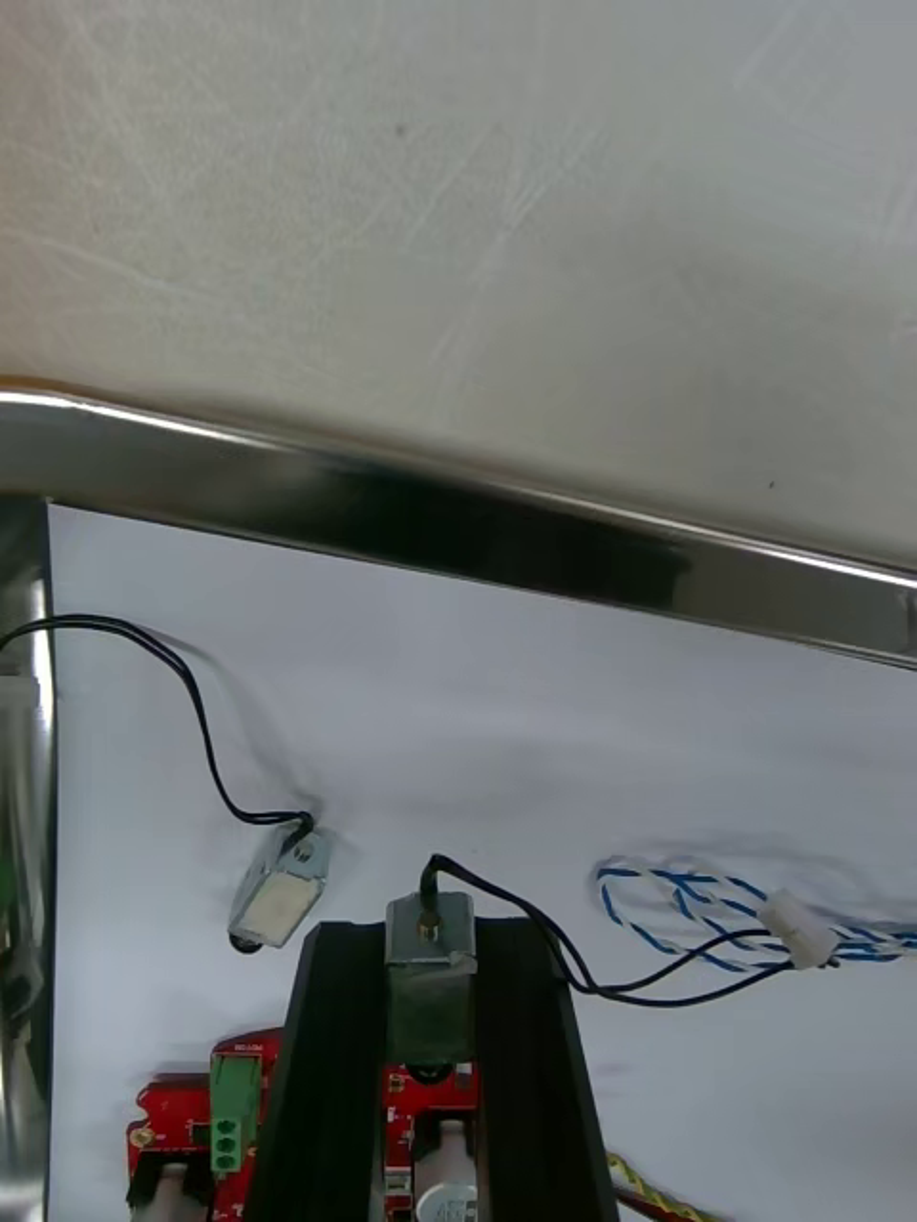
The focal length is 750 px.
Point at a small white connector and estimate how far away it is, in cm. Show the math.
Position in the image: (807, 940)
Edges: (774, 894), (825, 963)
Size in pixels = sqrt((825 - 774)^2 + (963 - 894)^2) = 86 px
True size: about 1.6 cm
Depth = focal length * true size / size in pixels = 750 * 1.6 / 86 = 14.0 cm
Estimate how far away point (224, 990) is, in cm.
15.6
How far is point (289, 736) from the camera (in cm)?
12.7
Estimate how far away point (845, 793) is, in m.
0.139
